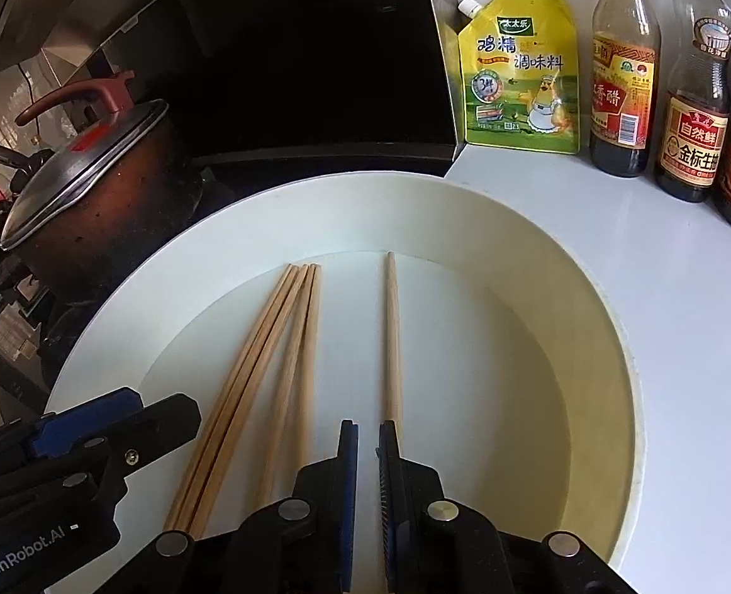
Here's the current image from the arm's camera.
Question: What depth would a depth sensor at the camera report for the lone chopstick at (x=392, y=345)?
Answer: about 20.4 centimetres

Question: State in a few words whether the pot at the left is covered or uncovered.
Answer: covered with a lid

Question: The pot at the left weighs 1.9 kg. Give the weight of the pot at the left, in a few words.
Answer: 1.9 kg

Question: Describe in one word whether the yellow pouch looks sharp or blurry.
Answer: Sharp

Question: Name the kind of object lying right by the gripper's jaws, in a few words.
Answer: a wooden stick, likely a chopstick

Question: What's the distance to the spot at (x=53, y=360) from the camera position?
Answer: about 25.8 centimetres

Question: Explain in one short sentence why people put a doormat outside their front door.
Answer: It lets people wipe dirt off their shoes before going in.

